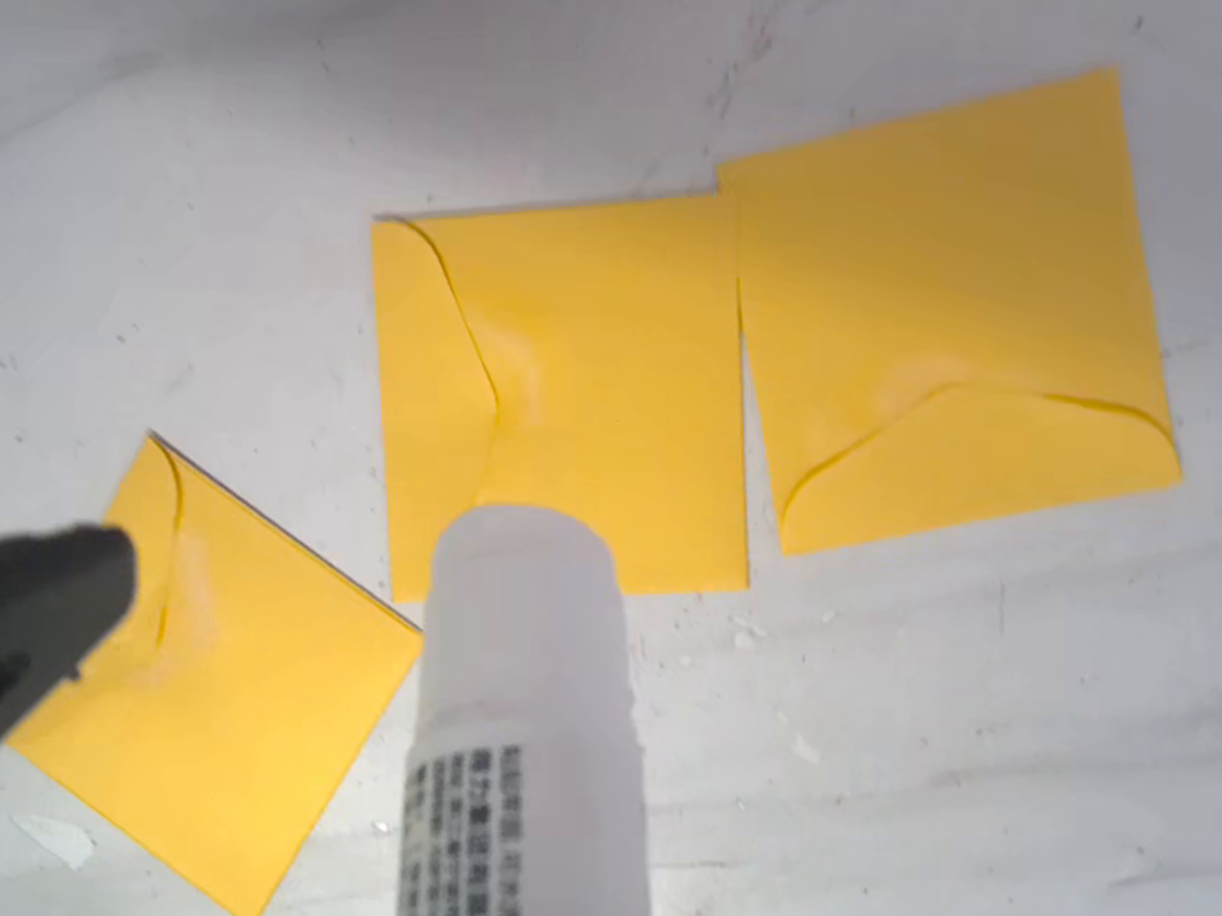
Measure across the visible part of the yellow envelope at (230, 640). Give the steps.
True span ≈ 11.0 cm
Edges: (102, 815), (301, 545)
Apparent span = √((301 − 102)² + (815 − 545)²) = 335 px
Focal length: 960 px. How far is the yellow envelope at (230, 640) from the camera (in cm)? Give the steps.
Distance from the camera = focal length × true span ÷ apparent span = 960 × 11.0 ÷ 335 = 31.5 cm
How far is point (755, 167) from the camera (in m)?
0.280
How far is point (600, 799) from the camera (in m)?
0.091
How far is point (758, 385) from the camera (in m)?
0.284
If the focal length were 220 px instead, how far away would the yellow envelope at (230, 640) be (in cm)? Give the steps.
Distance from the camera = focal length × true span ÷ apparent span = 220 × 11.0 ÷ 335 = 7.2 cm
